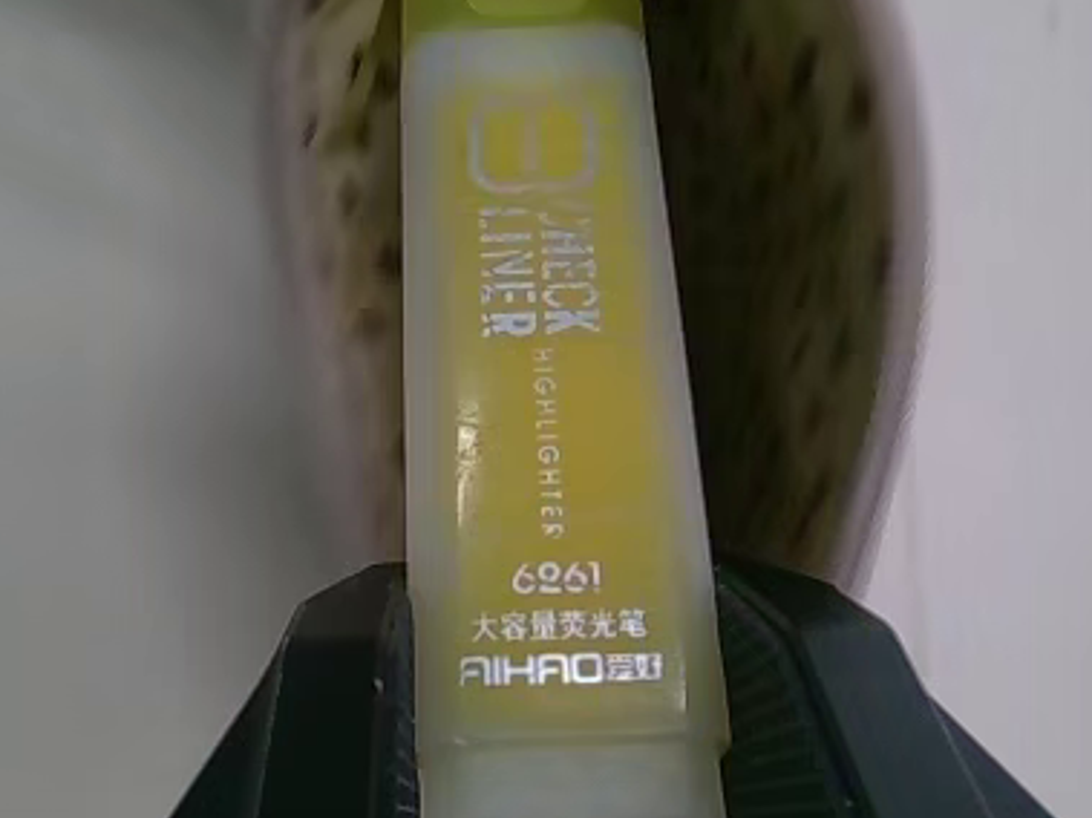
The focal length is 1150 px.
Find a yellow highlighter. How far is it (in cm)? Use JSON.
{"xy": [574, 727], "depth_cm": 8.5}
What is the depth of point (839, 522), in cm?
11.6
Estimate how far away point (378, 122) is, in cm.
11.9
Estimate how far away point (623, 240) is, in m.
0.103
